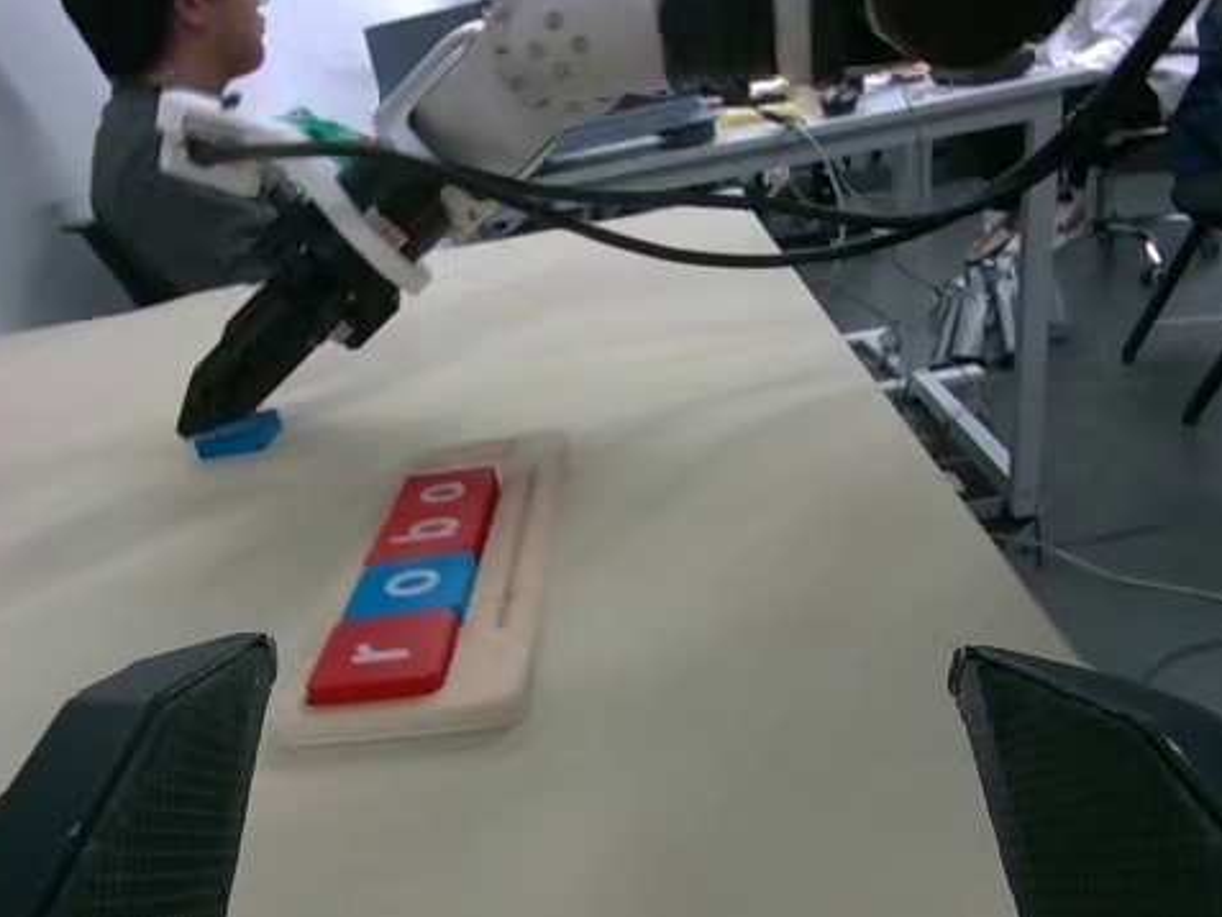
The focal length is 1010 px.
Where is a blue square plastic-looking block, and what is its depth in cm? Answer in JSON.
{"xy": [408, 587], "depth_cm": 24.7}
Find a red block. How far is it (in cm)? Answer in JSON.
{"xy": [375, 659], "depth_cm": 21.8}
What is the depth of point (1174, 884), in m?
0.067
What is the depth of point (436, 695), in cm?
21.0
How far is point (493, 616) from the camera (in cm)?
23.5
